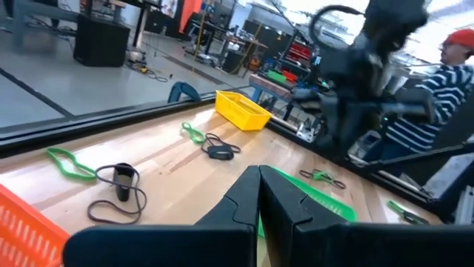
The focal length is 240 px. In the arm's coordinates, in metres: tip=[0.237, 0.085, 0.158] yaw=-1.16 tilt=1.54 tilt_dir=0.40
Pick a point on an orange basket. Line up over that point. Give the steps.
Orange basket: at (33, 238)
Going straight down, the gripper lands: below the picture
Error right in the picture ~ -0.125 m
Error up in the picture ~ 0.041 m
Picture right, in the arm's axes = (cos(yaw), sin(yaw)) = (cos(-1.16), sin(-1.16)) = (0.399, -0.917)
Picture up, in the arm's axes = (-sin(yaw), cos(yaw)) = (0.917, 0.399)
Move = error right * picture right + error up * picture up = -0.125 * (0.399, -0.917) + 0.041 * (0.917, 0.399) = (-0.012, 0.131) m
New position = tip + move = (0.237, 0.085) + (-0.012, 0.131) = (0.225, 0.216) m
Distance to move = sqrt((-0.012)**2 + 0.131**2) = 0.132 m
Lined up before the move (within 0.02 m)? 0.132 >= 0.02, so no
